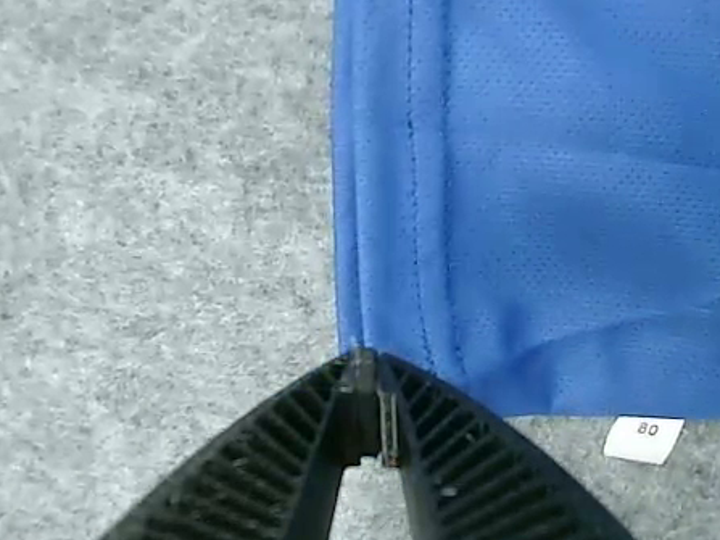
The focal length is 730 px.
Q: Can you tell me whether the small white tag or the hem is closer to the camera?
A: Of the small white tag and the hem, the lower depth value goes to the hem.
